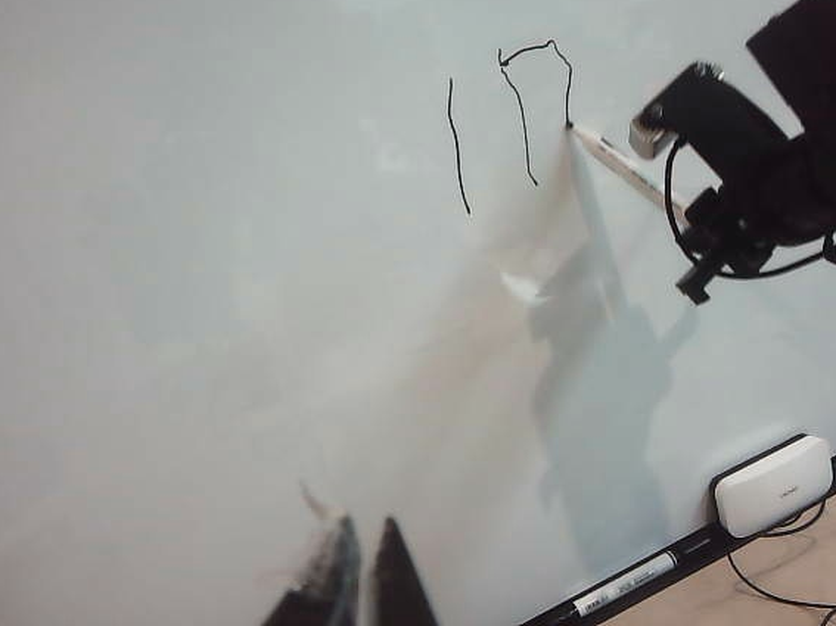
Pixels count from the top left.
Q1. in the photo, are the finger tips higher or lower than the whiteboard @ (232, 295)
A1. Lower

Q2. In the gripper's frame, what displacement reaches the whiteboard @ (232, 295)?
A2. Left 5.3 inches, down 6.6 inches and forward 13.6 inches

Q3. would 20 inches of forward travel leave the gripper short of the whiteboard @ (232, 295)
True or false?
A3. False

